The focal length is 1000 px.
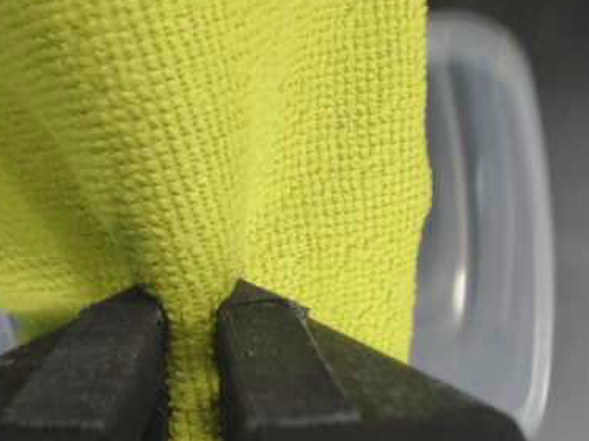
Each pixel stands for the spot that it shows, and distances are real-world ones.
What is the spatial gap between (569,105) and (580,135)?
0.037ft

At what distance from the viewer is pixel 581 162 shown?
0.36m

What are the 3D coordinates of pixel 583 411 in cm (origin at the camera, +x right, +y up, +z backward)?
(10.8, -7.2, -38.3)

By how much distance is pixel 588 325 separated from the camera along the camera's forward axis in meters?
0.37

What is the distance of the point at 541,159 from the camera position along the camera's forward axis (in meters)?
0.36

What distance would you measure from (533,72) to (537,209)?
0.05m

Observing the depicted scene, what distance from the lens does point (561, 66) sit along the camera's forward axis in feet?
1.16

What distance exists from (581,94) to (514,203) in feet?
0.14

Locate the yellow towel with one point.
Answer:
[186,116]

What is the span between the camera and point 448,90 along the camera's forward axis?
355 millimetres

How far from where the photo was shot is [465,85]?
0.35 metres

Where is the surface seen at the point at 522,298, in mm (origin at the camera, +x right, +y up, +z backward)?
(82, -28, -368)

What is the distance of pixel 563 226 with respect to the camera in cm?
36.5

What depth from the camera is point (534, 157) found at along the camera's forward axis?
35.6 centimetres
